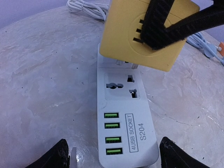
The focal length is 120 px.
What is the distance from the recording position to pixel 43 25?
0.275m

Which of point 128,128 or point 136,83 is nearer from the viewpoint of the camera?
point 128,128

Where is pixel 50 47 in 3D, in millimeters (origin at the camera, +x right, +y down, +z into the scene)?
(-119, -71, 210)

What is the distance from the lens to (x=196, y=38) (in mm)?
247

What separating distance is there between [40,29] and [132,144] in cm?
32.5

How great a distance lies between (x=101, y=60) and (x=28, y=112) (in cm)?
11.2

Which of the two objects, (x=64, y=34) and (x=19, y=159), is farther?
(x=64, y=34)

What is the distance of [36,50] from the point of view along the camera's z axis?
203 millimetres

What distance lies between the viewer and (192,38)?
260 millimetres

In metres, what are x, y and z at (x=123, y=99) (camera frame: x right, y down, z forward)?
(0.010, 0.014, 0.115)

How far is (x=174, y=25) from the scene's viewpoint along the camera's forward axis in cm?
6.5

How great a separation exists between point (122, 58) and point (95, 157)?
0.095 m

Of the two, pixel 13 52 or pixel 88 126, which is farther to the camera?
pixel 13 52

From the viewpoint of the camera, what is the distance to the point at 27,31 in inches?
10.09

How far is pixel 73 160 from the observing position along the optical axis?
0.100 meters

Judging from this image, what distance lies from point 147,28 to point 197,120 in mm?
146

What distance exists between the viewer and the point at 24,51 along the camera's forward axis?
200 mm
